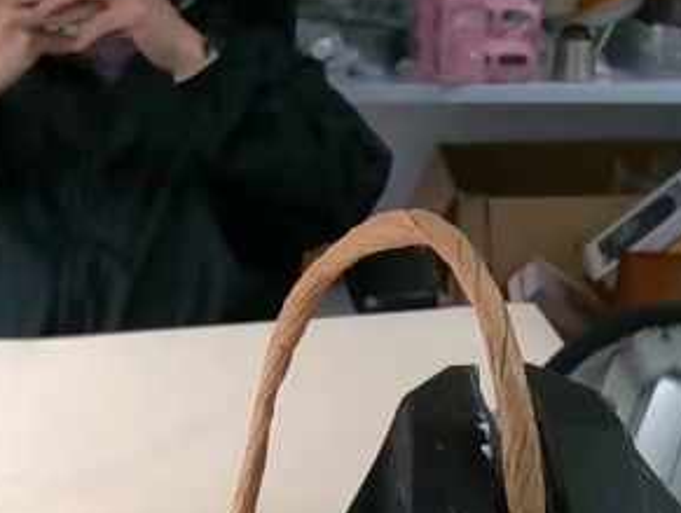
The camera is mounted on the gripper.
[INFO] measured depth of the person at pixel (94,127): 95.3 centimeters
[INFO] depth of the spot at pixel (284,113): 92.5 centimeters
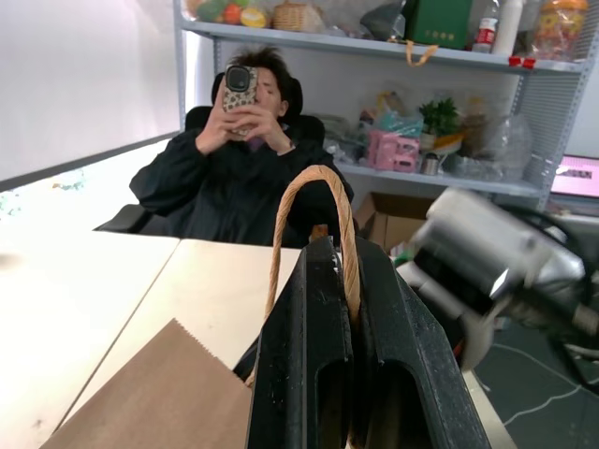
[INFO] measured depth of the spot at pixel (133,421): 11.6 centimeters
[INFO] depth of the spot at pixel (255,206): 91.6 centimeters
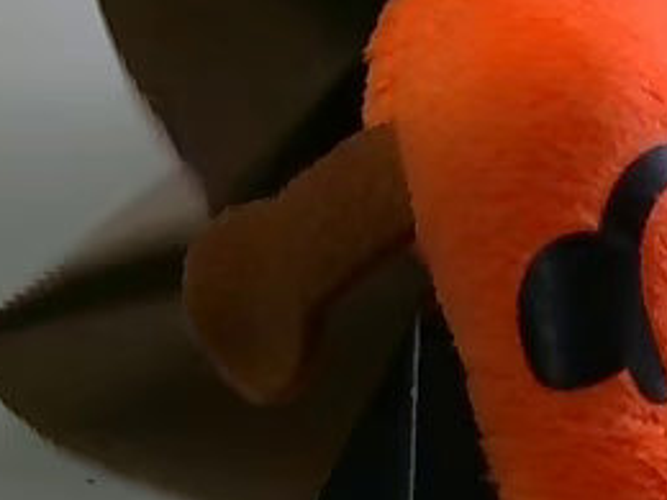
[INFO] measured depth of the spot at pixel (586,360): 6.4 centimeters
[INFO] depth of the spot at pixel (632,462): 6.1 centimeters
